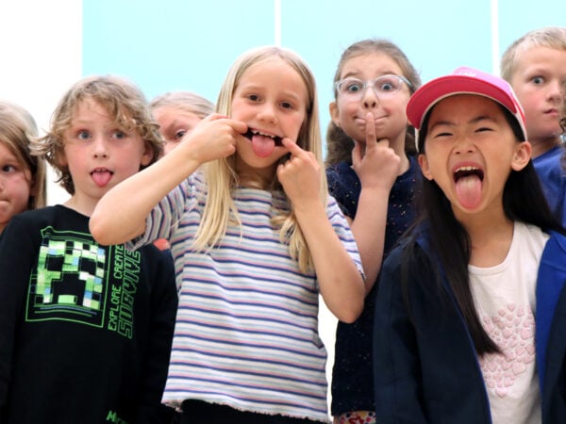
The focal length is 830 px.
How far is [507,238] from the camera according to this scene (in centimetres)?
195

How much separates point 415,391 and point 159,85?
3.87m

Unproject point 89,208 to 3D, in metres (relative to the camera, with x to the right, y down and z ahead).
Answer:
(-0.53, -0.01, 2.26)

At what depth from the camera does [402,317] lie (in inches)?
73.9

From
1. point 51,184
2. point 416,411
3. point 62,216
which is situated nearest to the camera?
point 416,411

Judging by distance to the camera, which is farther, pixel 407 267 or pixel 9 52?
pixel 9 52

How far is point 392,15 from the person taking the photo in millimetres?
5379

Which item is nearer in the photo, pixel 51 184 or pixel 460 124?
pixel 460 124

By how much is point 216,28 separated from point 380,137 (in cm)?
326

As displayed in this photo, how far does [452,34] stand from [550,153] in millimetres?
3014

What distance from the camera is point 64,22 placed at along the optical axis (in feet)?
17.3

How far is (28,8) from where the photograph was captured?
17.0 ft

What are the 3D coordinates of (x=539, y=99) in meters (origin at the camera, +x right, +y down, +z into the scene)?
(0.79, -0.35, 2.58)

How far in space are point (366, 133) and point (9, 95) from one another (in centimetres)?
338

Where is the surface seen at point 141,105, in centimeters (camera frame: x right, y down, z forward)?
(-40, -30, 232)

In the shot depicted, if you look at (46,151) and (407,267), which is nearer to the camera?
(407,267)

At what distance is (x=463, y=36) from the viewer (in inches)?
211

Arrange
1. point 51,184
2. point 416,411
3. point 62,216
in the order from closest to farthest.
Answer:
point 416,411
point 62,216
point 51,184

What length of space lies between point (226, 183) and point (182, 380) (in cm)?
49

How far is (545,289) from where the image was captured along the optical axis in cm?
179

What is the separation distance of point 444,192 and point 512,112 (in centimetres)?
24

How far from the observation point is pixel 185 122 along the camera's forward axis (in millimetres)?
2787

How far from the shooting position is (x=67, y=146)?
2262mm
